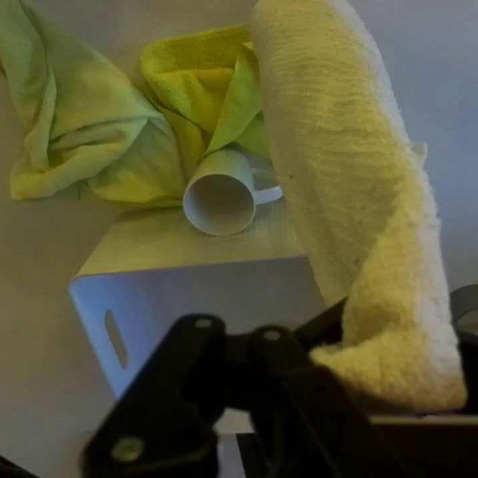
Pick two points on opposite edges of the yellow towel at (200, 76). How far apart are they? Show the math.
True span ≈ 13.1 cm
Edges: (193, 34), (214, 150)
Apparent span = √((214 − 193)² + (150 − 34)²) = 118 px
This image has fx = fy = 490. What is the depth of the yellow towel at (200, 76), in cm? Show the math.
Distance = focal length × true span / apparent span = 490 × 13.1 / 118 = 54.4 cm
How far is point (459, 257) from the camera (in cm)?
71.2
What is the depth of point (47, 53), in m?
0.552
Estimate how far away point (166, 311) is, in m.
0.755
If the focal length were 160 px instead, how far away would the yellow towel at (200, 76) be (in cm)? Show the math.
Distance = focal length × true span / apparent span = 160 × 13.1 / 118 = 17.8 cm
